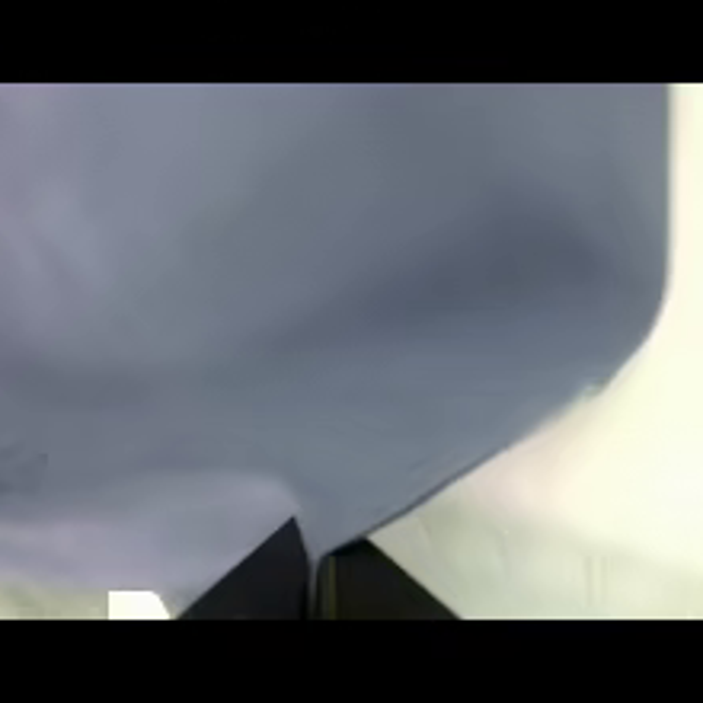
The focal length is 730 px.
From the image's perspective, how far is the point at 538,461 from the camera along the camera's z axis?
11.68 inches

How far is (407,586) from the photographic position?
0.144m

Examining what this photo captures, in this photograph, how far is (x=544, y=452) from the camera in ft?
0.965

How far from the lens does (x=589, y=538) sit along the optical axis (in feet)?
0.955

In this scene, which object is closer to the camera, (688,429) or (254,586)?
(254,586)

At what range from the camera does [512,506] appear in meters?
0.306

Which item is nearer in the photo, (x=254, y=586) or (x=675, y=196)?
(x=254, y=586)

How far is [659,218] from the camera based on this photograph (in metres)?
0.256

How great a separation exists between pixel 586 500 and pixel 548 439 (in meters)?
0.027

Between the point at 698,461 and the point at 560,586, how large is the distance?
0.077 metres

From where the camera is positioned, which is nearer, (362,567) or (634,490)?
(362,567)

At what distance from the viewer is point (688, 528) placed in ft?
0.888

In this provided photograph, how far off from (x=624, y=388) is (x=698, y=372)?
25 millimetres

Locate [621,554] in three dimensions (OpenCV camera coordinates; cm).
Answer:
(10.4, 7.8, 28.5)

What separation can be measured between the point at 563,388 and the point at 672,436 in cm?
4.1

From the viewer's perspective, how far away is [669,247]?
257 mm

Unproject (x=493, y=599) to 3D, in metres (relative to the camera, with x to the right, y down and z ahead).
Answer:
(0.062, 0.109, 0.321)

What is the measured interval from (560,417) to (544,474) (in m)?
0.025

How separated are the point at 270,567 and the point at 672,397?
0.569 feet

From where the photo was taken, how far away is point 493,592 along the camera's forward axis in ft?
1.050

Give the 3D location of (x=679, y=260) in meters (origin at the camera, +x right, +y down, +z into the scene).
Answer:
(0.109, -0.030, 0.254)
